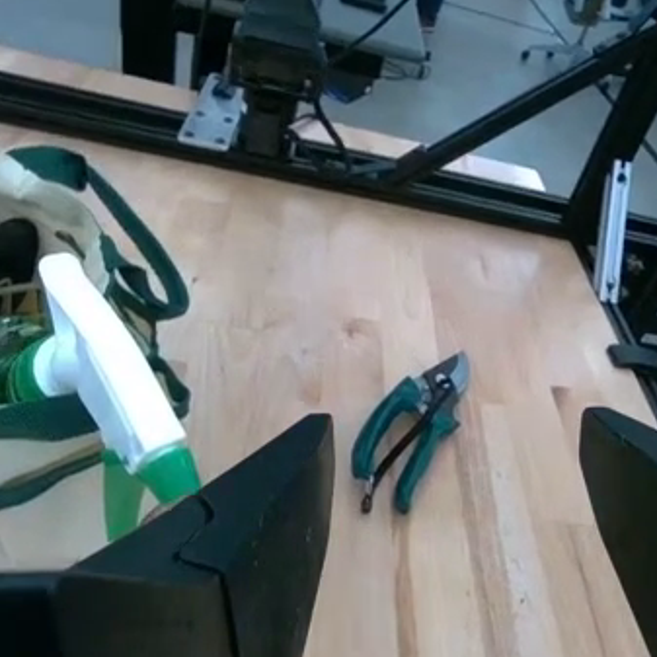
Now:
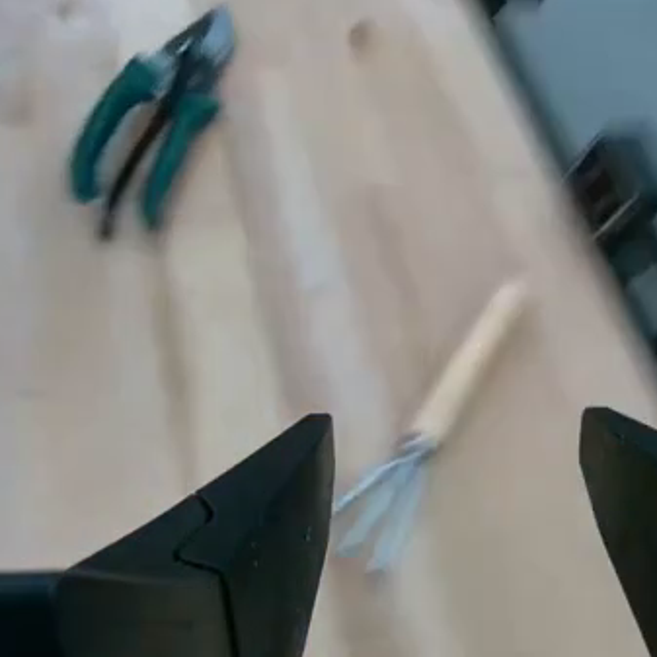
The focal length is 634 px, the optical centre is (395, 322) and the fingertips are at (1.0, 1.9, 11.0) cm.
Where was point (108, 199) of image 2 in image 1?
[373, 480]
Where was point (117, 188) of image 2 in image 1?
[380, 472]
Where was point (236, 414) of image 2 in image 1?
out of view
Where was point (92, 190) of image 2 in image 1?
[365, 470]
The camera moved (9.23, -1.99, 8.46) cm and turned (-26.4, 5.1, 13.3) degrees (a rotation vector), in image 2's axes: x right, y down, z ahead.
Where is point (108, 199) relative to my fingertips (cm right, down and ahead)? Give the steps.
Same point in image 1: (373, 480)
Lens distortion: small
Without the rotation = (373, 480) rotated by (26.4, -5.1, -13.3) degrees = (319, 193)
Disparity in x = 319 - 108 = 211 px
Pixels from centre = 319 - 395 = -76 px
Depth = (focal length * move right - pixels from centre * move ahead) / disparity = (634 * 9.23 - (-76) * 8.46) / 211 = (5851.82 - (-642.96)) / 211 = 6494.78 / 211 = 30.8 cm
Right of the camera ~ -14.1 cm
Down from the camera ~ -6.0 cm
Offset = (right, down, depth) - fingertips = (-14.1, -6.0, 30.8) - (1.0, 1.9, 11.0) = (-15.1, -7.9, 19.8) cm
Between the fingers? no
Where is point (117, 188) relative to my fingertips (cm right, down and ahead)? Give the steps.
Same point in image 1: (380, 472)
Lens distortion: small
Without the rotation = (380, 472) rotated by (26.4, -5.1, -13.3) degrees = (324, 183)
Disparity in x = 324 - 117 = 207 px
Pixels from centre = 324 - 395 = -71 px
Depth = (focal length * move right - pixels from centre * move ahead) / disparity = (634 * 9.23 - (-71) * 8.46) / 207 = (5851.82 - (-600.66)) / 207 = 6452.48 / 207 = 31.2 cm
Right of the camera ~ -13.8 cm
Down from the camera ~ -6.7 cm
Offset = (right, down, depth) - fingertips = (-13.8, -6.7, 31.2) - (1.0, 1.9, 11.0) = (-14.8, -8.6, 20.2) cm
Between the fingers? no
